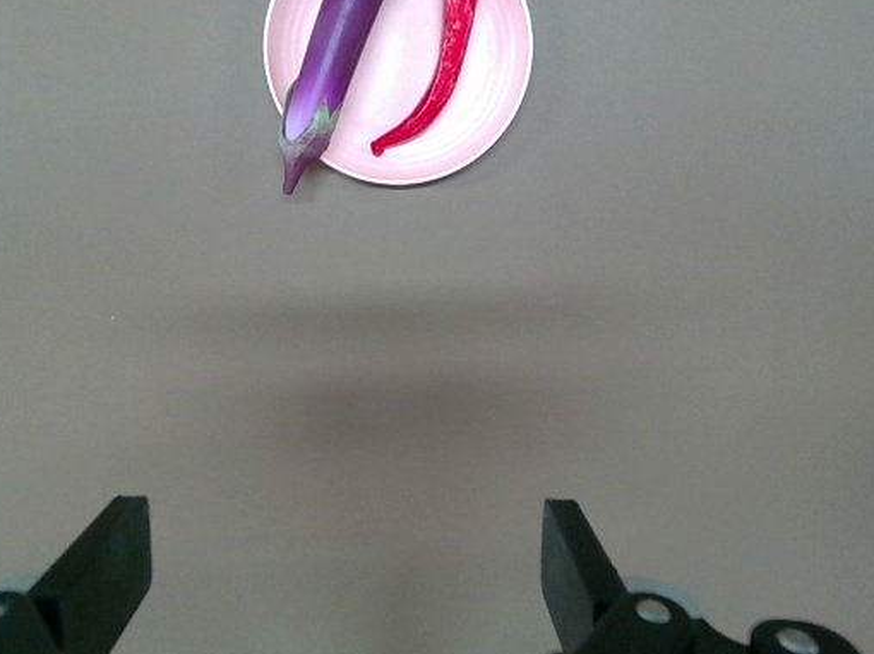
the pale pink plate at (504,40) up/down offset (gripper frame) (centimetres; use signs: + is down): -19.7
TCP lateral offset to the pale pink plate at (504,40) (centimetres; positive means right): +9.3
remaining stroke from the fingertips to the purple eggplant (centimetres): 30.2
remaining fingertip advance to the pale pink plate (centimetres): 34.2
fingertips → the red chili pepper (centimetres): 38.8
